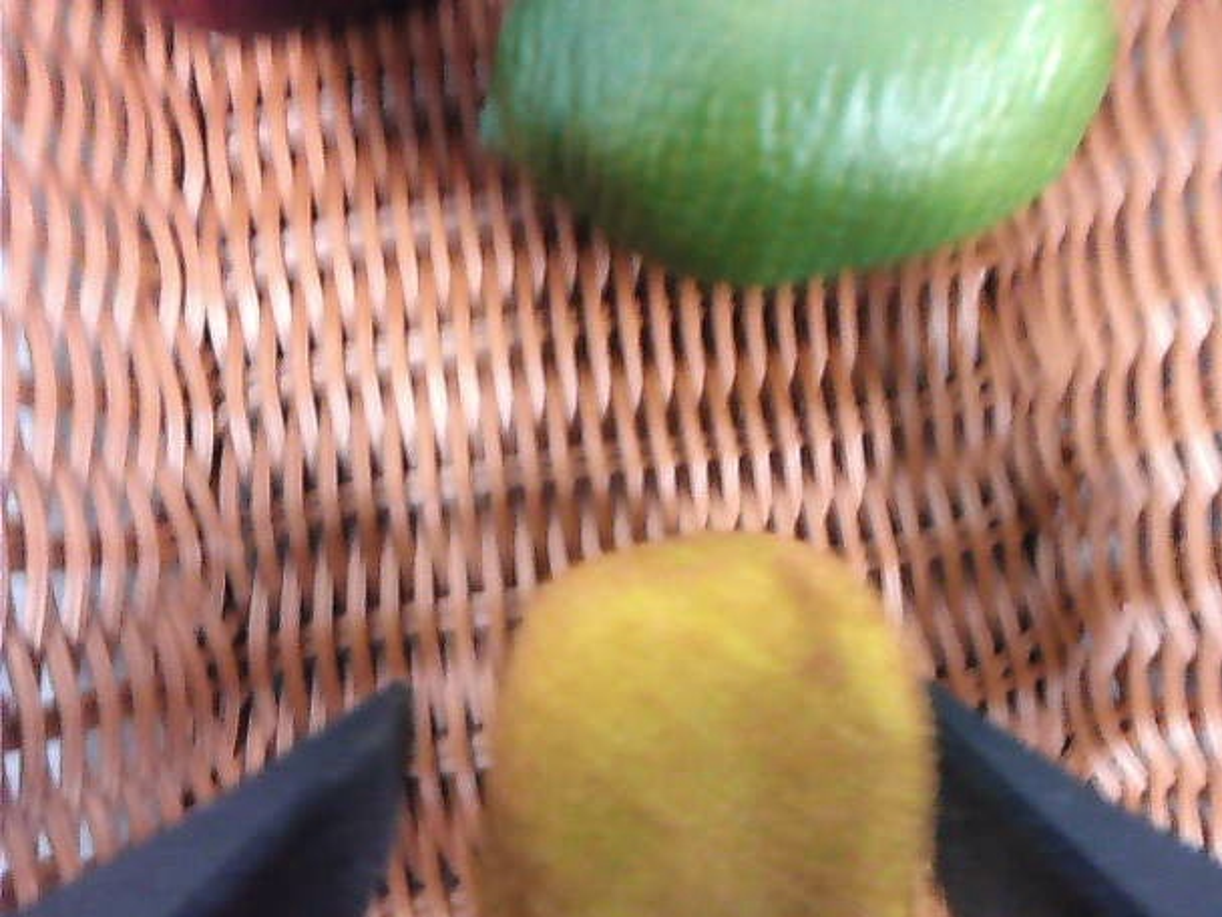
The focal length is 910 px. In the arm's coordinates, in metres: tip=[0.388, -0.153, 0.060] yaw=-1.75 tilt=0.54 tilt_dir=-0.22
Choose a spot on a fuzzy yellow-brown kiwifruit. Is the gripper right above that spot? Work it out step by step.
Fuzzy yellow-brown kiwifruit: at (706, 745)
Spot straight below the gripper: (665, 703)
Offset right in the picture: about 0.004 m
Offset up in the picture: about -0.003 m
Picture right, in the arm's axes = (cos(yaw), sin(yaw)) = (cos(-1.75), sin(-1.75)) = (-0.178, -0.984)
Picture up, in the arm's axes = (-sin(yaw), cos(yaw)) = (0.984, -0.178)
Move = offset right * picture right + offset up * picture up = 0.004 * (-0.178, -0.984) + (-0.003) * (0.984, -0.178) = (-0.004, -0.003) m
Goal = tip + move = (0.388, -0.153) + (-0.004, -0.003) = (0.384, -0.156) m
Length of the move = sqrt((-0.004)^2 + (-0.003)^2) = 0.005 m
Lined up (within 0.02 m)? 0.005 < 0.02, so yes
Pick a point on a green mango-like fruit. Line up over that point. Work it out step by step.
Green mango-like fruit: at (804, 123)
Spot straight below the gripper: (665, 703)
Offset right in the picture: about 0.016 m
Offset up in the picture: about 0.067 m
Picture right, in the arm's axes = (cos(yaw), sin(yaw)) = (cos(-1.75), sin(-1.75)) = (-0.178, -0.984)
Picture up, in the arm's axes = (-sin(yaw), cos(yaw)) = (0.984, -0.178)
Move = offset right * picture right + offset up * picture up = 0.016 * (-0.178, -0.984) + 0.067 * (0.984, -0.178) = (0.063, -0.028) m
Goal = tip + move = (0.388, -0.153) + (0.063, -0.028) = (0.451, -0.181) m
Length of the move = sqrt(0.063^2 + (-0.028)^2) = 0.069 m
Lined up already (within 0.02 m)? 0.069 >= 0.02, so no
